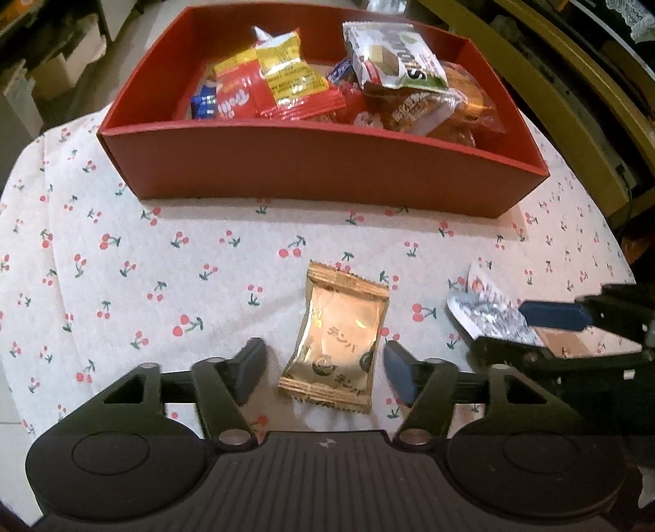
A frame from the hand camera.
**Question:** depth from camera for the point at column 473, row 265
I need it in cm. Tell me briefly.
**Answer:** Estimated at 20.0 centimetres.

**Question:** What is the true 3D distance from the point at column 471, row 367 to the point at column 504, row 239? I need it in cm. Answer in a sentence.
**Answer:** They're about 11.2 centimetres apart.

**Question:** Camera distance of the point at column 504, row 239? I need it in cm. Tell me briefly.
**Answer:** Roughly 21.9 centimetres.

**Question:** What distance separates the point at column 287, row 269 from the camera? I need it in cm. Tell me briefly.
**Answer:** Roughly 18.3 centimetres.

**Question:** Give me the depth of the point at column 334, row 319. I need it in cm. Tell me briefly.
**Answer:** About 16.8 centimetres from the camera.

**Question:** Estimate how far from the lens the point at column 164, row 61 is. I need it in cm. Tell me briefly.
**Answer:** Estimated at 16.8 centimetres.

